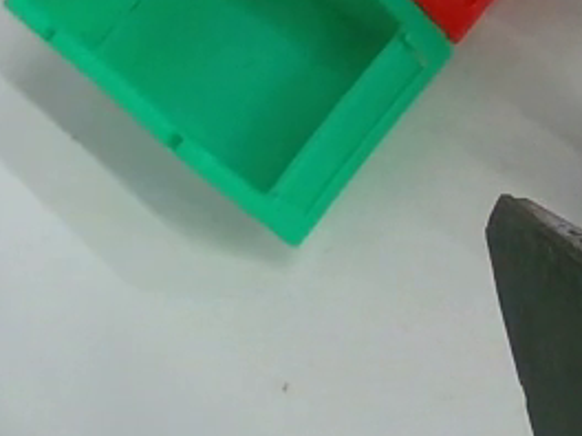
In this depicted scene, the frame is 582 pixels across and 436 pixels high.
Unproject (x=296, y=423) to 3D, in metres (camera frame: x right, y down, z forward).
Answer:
(0.002, 0.093, 0.411)

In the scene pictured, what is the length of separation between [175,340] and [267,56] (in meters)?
0.153

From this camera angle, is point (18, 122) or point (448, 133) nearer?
point (448, 133)

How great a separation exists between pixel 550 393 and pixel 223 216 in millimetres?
325

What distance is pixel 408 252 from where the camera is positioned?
1.359 feet

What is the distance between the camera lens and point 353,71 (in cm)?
43.6

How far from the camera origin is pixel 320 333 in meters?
0.416

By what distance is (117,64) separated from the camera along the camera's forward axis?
47.2 centimetres

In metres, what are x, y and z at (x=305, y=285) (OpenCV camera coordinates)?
(0.006, 0.031, 0.423)

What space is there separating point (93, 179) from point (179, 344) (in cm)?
10.3

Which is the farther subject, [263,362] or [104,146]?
[104,146]

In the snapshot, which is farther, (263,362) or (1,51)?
(1,51)

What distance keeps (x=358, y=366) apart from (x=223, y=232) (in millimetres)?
94

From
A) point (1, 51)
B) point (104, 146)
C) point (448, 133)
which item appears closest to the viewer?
point (448, 133)

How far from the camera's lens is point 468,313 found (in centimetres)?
40.2

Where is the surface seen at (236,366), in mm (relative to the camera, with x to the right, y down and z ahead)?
(-26, 70, 423)

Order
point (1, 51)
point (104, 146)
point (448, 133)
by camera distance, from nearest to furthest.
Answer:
point (448, 133) < point (104, 146) < point (1, 51)

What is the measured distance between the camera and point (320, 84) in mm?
440

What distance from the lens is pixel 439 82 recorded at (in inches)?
16.83

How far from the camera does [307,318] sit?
0.420 m

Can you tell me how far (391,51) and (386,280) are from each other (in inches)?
4.22

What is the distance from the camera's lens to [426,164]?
421 millimetres
